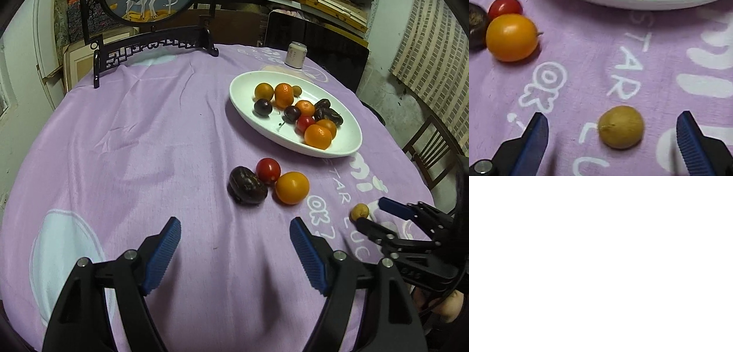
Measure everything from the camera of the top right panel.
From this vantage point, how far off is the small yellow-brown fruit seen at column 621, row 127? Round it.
13 cm
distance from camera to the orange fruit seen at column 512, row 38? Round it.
16 cm
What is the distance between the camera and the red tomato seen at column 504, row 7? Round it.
19 cm
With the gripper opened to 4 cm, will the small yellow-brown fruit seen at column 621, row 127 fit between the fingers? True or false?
True
